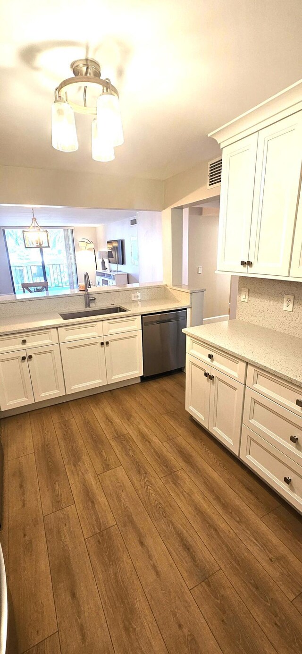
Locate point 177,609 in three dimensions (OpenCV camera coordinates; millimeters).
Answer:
(120, 1275, 1229)

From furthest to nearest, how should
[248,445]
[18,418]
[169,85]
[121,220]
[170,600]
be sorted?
[121,220] > [18,418] > [248,445] > [169,85] > [170,600]

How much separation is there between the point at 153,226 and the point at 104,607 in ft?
18.0

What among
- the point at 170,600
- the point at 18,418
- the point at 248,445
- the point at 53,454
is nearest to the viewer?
the point at 170,600

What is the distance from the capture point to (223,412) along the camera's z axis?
202 centimetres

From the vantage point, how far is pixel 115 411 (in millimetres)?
2732

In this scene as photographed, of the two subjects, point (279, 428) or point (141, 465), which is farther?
point (141, 465)

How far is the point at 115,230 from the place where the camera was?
25.6 feet

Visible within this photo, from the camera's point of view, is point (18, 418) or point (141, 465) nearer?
point (141, 465)

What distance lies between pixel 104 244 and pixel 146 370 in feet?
22.9

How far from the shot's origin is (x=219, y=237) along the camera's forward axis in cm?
217

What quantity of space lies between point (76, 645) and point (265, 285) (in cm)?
230

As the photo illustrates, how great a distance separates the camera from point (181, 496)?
5.86 feet

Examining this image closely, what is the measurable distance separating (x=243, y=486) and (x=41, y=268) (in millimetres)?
8393

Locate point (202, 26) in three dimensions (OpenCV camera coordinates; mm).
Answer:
(213, -1242, 1125)

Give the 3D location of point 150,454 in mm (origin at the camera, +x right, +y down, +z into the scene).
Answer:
(-6, 1003, 2150)

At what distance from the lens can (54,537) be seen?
5.10 feet

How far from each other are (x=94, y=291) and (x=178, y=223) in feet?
4.47

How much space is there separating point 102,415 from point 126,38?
103 inches

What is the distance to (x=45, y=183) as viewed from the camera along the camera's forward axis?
9.16 ft

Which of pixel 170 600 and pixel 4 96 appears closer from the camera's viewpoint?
pixel 170 600

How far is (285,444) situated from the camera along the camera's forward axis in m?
1.56

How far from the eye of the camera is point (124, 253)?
7426 mm
